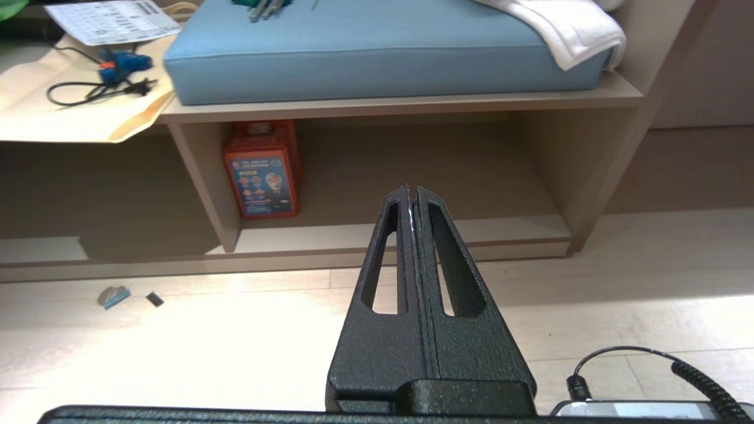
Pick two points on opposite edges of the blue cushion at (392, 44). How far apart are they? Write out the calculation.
True size ~ 57.8 cm
Endpoints: (166, 53), (541, 39)
Size in the image = sqrt((541 - 166)**2 + (53 - 39)**2) = 375 px
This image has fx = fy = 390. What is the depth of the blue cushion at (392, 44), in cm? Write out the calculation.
Depth = focal length * true size / size in the image = 390 * 57.8 / 375 = 60.1 cm
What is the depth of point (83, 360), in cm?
75.5
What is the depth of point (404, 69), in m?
0.61
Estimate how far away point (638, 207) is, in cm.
103.9
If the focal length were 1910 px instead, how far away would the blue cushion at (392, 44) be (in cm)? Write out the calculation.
Depth = focal length * true size / size in the image = 1910 * 57.8 / 375 = 294.4 cm
